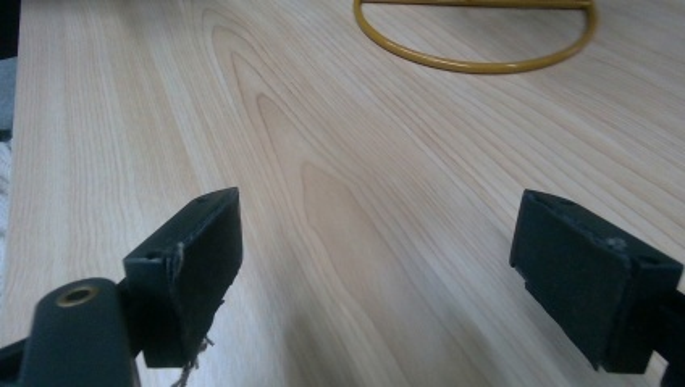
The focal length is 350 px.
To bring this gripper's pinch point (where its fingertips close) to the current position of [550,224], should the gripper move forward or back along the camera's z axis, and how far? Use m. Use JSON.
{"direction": "back", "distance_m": 0.033}

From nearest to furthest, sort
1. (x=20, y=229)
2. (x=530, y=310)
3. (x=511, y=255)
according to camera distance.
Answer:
(x=511, y=255)
(x=530, y=310)
(x=20, y=229)

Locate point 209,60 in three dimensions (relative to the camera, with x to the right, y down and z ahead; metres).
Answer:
(-0.082, -0.082, 0.216)

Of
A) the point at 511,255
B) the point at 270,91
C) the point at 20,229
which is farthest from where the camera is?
the point at 270,91

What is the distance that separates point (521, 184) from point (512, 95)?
0.06 m

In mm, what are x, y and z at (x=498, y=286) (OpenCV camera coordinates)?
(55, 33, 124)

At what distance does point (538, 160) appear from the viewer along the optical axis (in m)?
0.16

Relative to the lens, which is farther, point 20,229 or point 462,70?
point 462,70

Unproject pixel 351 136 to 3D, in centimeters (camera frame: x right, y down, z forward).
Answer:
(0.5, -2.8, 17.1)

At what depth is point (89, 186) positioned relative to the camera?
0.16 m

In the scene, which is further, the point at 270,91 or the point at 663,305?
the point at 270,91

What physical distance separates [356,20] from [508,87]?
0.369 feet

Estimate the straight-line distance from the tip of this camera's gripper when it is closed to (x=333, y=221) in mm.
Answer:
33

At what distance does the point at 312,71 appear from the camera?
0.672 ft

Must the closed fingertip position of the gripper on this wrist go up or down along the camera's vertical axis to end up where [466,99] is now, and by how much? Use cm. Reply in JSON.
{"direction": "up", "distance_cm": 5.6}

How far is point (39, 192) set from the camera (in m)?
0.16

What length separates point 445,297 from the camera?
12.2cm

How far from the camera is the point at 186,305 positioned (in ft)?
0.22

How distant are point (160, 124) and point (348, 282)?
13.0 cm

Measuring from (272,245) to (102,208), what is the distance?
3.09 inches

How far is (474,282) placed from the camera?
125 mm

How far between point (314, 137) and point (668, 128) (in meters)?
0.17

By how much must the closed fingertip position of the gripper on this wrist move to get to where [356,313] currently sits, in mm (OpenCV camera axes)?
(-4, 35, 7)

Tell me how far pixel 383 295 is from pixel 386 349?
0.70 inches

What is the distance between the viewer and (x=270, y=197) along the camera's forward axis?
0.494 feet

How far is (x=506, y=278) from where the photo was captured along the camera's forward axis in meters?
0.12

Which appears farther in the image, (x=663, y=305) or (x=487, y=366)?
(x=487, y=366)
